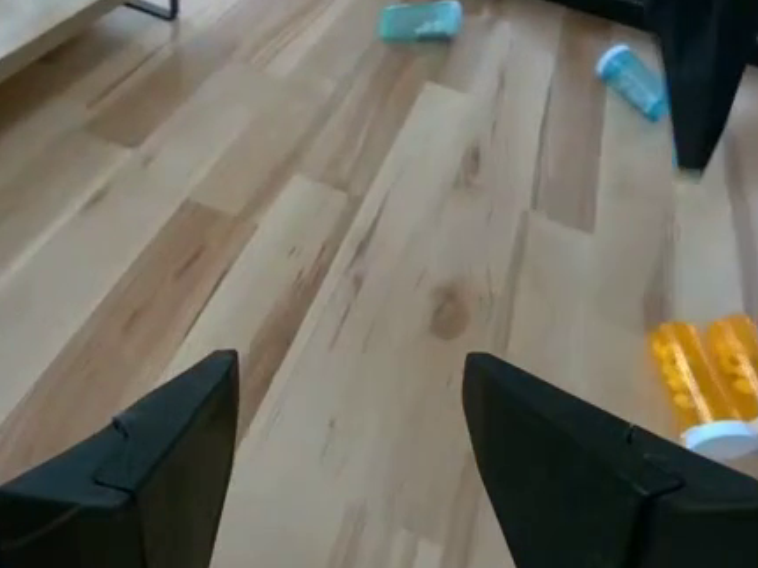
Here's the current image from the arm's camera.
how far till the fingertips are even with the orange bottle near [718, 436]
Around 10.8 centimetres to go.

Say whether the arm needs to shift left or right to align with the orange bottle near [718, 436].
From what I can see, right.

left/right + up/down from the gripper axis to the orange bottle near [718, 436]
You'd move 16.4 centimetres right and 9.0 centimetres down.

